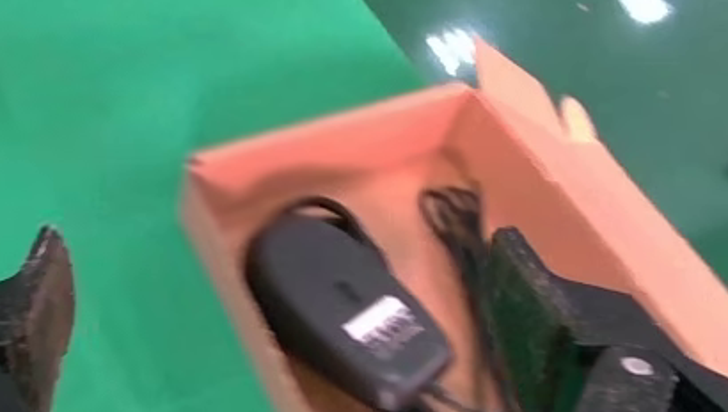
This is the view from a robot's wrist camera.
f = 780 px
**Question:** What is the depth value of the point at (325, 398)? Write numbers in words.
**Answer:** thirty-seven centimetres

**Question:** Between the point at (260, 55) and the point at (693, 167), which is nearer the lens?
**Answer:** the point at (260, 55)

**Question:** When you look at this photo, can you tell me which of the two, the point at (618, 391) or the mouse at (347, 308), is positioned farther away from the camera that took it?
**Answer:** the mouse at (347, 308)

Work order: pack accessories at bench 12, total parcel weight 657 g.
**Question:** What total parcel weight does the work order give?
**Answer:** 657 g

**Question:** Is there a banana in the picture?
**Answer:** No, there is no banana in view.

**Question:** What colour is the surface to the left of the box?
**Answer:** It is bright green.

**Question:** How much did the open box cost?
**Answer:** The photo can't show what the box cost.

